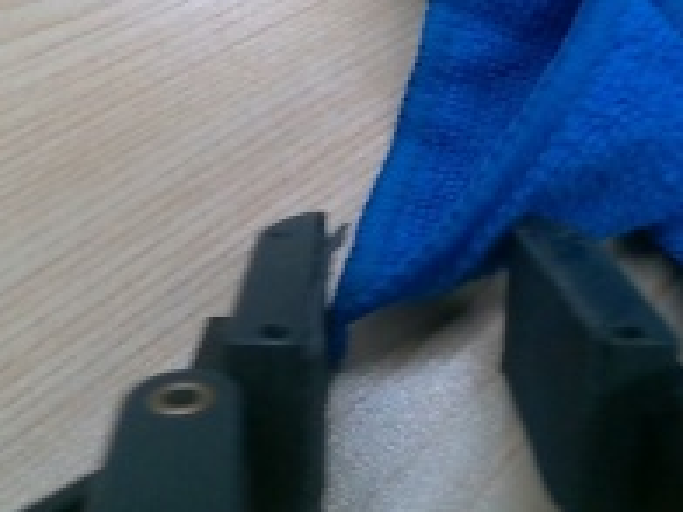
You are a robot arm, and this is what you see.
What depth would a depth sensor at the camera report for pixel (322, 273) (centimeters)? 9
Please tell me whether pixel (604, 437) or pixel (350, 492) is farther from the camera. pixel (350, 492)
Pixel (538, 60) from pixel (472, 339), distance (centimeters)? 4
